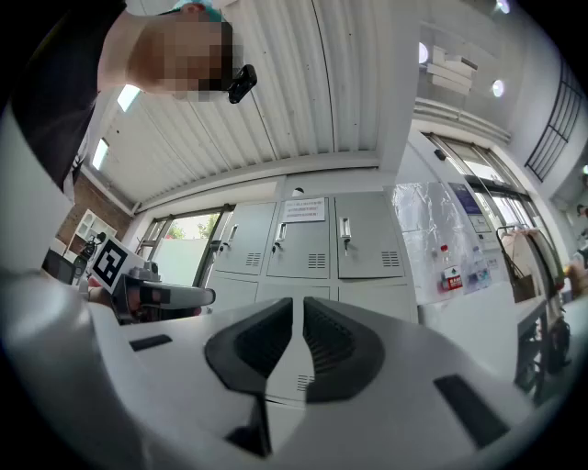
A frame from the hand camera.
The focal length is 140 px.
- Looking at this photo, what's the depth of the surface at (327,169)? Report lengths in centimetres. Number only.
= 157
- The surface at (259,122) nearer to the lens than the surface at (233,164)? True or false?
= True
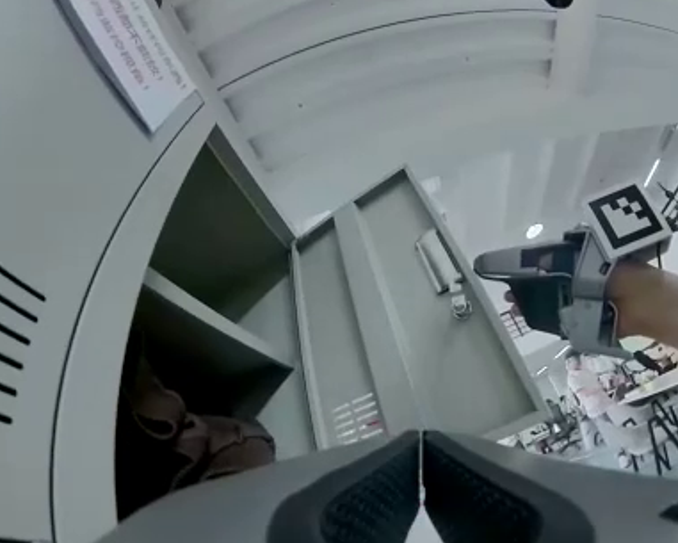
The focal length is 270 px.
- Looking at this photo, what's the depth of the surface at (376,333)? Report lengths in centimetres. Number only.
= 35
